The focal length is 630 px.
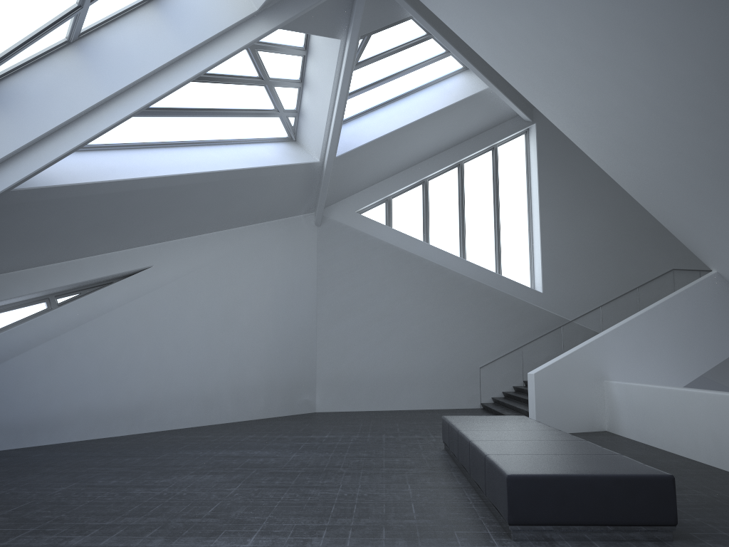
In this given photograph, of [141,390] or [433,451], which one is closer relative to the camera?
[433,451]

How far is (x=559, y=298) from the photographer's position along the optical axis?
2109 cm

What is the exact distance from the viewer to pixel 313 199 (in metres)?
18.7

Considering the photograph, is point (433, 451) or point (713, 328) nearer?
point (433, 451)

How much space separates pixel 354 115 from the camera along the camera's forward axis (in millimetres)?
18548

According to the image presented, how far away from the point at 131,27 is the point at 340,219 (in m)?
9.67

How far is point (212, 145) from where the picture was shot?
50.0ft

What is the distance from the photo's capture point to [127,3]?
10.6 m

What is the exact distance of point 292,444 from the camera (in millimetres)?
11715

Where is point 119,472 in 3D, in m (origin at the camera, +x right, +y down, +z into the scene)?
(-3.47, 2.81, 8.93)

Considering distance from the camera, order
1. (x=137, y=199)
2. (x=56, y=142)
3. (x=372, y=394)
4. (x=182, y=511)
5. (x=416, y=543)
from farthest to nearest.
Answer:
(x=372, y=394), (x=137, y=199), (x=56, y=142), (x=182, y=511), (x=416, y=543)

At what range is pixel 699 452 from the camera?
971cm

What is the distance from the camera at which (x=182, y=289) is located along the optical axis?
48.4ft

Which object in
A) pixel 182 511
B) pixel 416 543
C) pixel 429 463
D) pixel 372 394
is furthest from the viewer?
pixel 372 394

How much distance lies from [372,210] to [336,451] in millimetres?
10877

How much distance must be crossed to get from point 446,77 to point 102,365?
13002mm

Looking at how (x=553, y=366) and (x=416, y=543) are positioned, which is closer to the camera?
(x=416, y=543)

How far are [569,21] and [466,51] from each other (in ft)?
26.1

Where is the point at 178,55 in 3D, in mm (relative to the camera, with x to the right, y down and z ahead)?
(-3275, -3826, 11106)

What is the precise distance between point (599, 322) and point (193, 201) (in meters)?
14.1

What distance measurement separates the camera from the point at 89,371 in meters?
12.6

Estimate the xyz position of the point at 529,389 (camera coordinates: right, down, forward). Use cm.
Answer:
(348, 246, 1332)

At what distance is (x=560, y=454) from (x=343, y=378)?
12.5m
